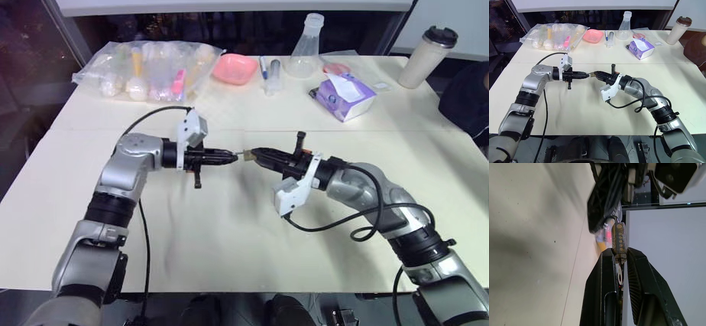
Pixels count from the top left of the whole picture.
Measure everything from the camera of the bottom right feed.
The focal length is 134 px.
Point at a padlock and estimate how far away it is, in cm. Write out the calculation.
Location: (619, 239)
Opposite edges: (618, 222), (621, 266)
Apparent span = √((621 - 618)² + (266 - 222)²) = 44 px
True span ≈ 3.5 cm
Distance from the camera = focal length · true span / apparent span = 134 · 3.5 / 44 = 10.7 cm
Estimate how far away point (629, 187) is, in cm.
13.9
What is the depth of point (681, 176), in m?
0.13
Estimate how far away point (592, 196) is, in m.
0.11
